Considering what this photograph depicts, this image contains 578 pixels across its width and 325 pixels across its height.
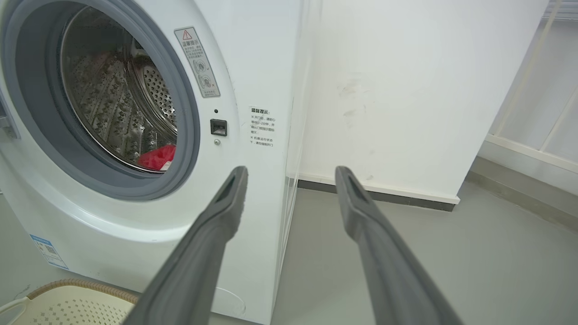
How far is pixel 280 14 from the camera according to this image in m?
0.216

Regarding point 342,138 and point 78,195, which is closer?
point 78,195

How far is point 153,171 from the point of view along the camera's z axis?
18.61 inches

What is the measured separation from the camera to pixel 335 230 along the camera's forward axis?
0.815 metres

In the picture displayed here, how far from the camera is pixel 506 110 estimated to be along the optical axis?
1118 mm

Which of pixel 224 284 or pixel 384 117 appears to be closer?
pixel 224 284

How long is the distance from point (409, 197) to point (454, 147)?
0.867ft

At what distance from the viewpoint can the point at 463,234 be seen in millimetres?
832

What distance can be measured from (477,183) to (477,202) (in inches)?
7.99

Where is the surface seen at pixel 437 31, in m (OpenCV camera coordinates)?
(0.479, -0.412, 0.686)

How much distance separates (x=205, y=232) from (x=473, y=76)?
966mm

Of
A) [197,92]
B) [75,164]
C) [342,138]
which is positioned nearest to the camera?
[197,92]

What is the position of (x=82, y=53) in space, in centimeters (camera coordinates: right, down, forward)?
(-51.3, -27.0, 53.1)

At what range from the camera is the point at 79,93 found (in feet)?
1.804

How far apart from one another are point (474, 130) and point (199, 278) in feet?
3.365

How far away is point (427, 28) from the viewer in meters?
0.688

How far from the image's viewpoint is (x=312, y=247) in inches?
29.18
